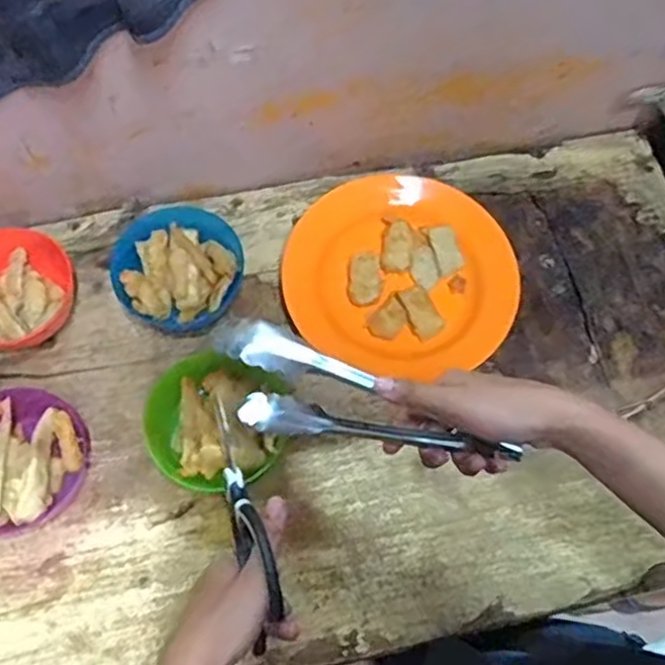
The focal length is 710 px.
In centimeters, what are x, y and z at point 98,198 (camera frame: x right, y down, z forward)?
(-22.6, -12.9, 68.6)

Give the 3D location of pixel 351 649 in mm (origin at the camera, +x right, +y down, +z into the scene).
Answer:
(15, 247, 554)

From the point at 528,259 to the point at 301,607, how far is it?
0.383m

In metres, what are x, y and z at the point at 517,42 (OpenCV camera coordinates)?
(0.159, -0.249, 0.611)

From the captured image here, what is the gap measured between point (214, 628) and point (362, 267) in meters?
0.365

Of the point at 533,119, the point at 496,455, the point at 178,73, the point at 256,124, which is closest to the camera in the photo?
the point at 496,455

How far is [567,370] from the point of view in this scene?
655 millimetres

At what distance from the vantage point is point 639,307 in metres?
0.678

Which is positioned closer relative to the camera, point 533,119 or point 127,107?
point 127,107

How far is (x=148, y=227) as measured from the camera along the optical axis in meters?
0.658

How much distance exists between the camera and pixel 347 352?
2.102 ft

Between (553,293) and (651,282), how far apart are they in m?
0.097

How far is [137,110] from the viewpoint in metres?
0.584

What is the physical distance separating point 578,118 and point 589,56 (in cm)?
8.5

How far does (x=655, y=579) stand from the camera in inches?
23.07

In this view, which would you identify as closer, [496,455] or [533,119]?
[496,455]

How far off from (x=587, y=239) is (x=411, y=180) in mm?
187

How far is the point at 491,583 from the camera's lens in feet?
1.899

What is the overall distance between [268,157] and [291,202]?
0.051 meters

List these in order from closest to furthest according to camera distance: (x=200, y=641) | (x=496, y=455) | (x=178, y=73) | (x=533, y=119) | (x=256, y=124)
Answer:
(x=200, y=641) < (x=496, y=455) < (x=178, y=73) < (x=256, y=124) < (x=533, y=119)

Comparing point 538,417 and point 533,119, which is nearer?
point 538,417

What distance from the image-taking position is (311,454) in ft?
2.012

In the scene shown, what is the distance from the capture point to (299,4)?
0.524m
